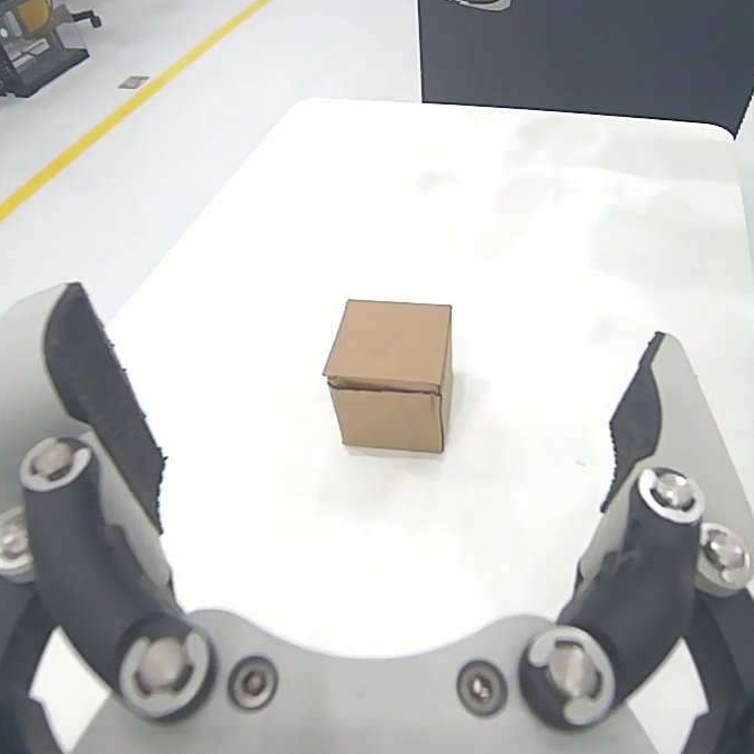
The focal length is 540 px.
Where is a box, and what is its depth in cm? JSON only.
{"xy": [391, 359], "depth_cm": 37.2}
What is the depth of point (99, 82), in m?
2.645
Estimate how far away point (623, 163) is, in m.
0.625
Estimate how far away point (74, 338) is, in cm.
8.9
